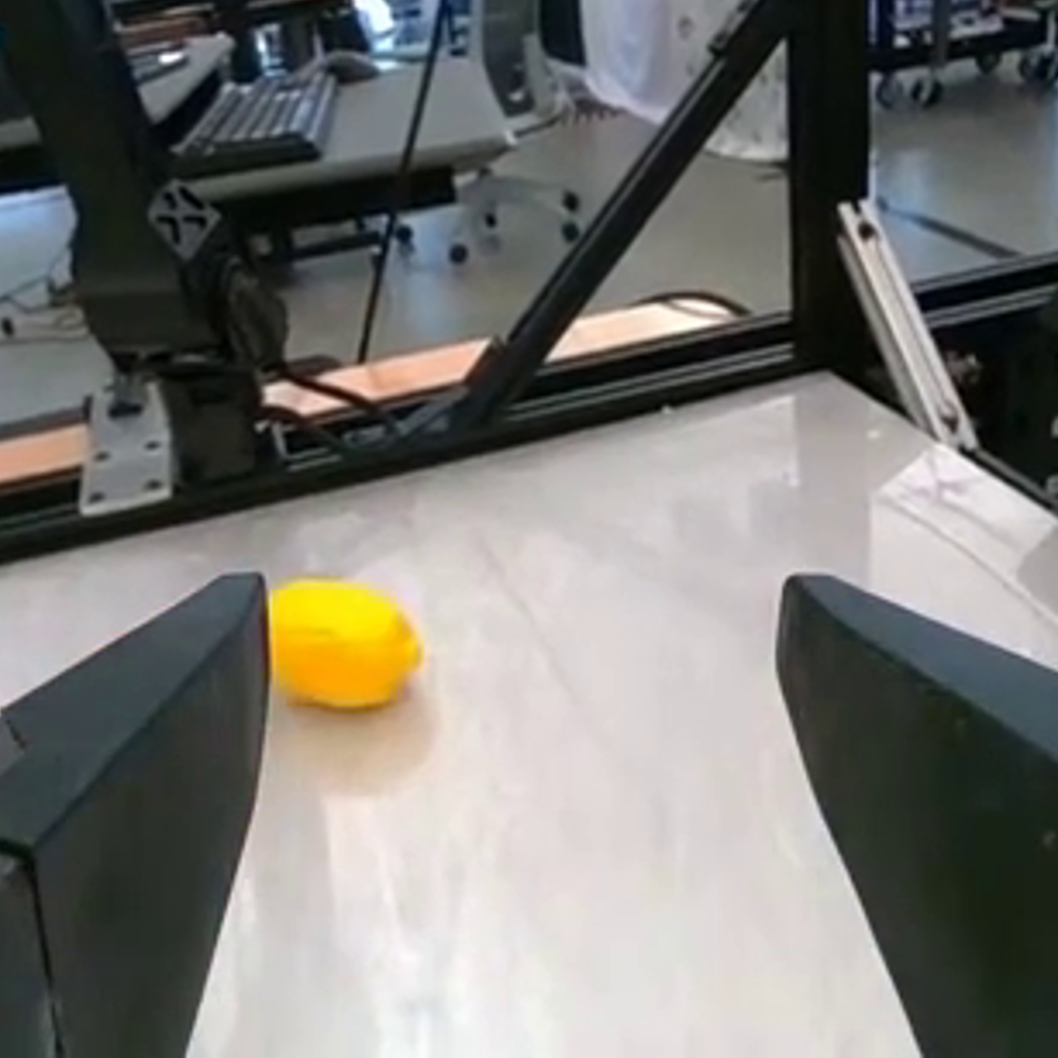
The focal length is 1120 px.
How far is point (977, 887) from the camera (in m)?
0.077
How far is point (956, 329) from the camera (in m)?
0.673
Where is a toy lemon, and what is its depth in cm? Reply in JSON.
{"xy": [342, 639], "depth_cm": 43.6}
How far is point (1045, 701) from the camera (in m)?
0.076
